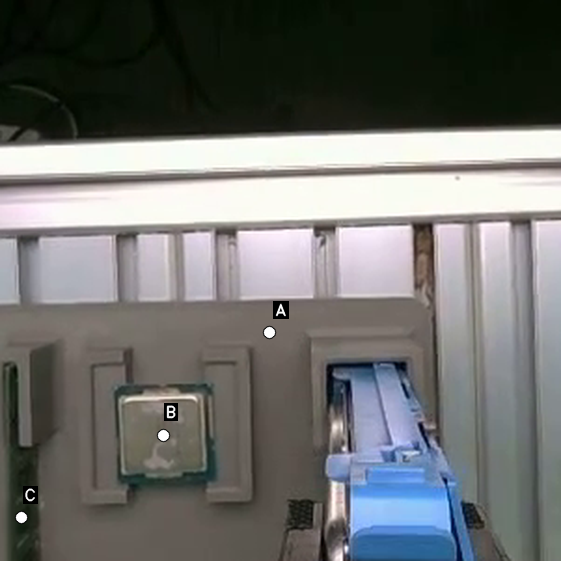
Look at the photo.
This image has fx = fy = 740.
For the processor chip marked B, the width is 0.035 m.
